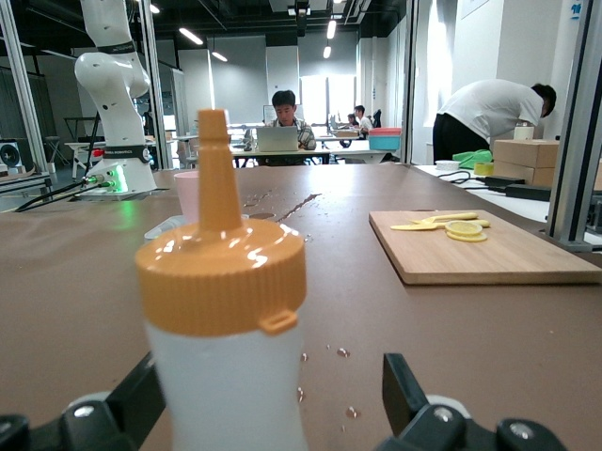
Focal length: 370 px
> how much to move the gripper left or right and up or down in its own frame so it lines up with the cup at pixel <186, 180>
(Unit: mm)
161 millimetres to the left / 84 millimetres up
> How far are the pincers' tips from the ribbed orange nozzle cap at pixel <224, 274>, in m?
0.09 metres
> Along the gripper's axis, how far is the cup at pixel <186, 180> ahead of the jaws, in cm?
40 centimetres
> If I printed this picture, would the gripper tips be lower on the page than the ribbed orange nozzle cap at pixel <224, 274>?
yes
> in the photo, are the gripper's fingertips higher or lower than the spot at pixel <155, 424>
higher
